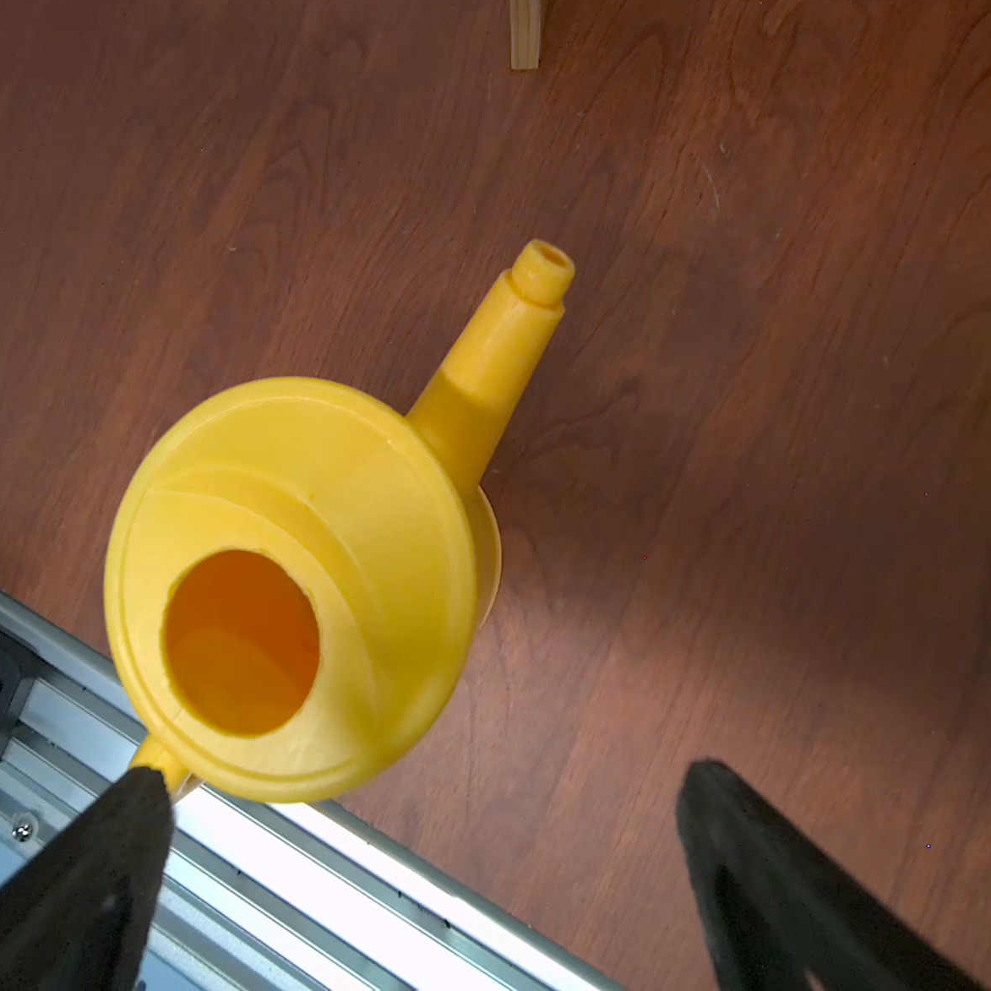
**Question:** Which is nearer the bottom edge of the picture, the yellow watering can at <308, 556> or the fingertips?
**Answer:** the fingertips

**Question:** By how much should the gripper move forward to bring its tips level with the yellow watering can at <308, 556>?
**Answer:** ~4.8 cm

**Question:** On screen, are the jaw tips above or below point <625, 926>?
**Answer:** above

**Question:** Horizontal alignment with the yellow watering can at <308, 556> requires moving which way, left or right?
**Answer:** left

